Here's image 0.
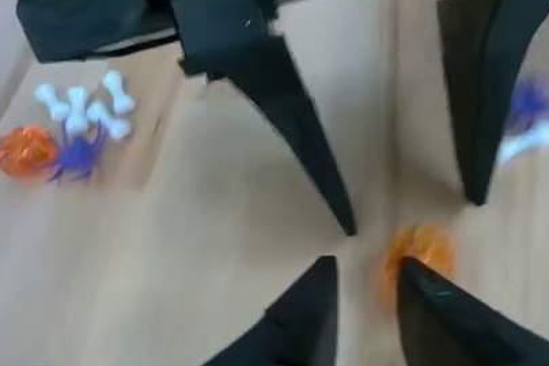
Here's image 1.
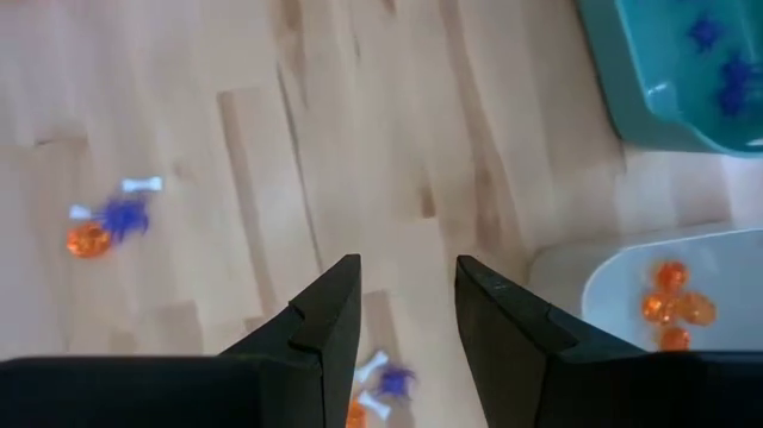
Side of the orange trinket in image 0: left.
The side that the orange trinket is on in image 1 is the left.
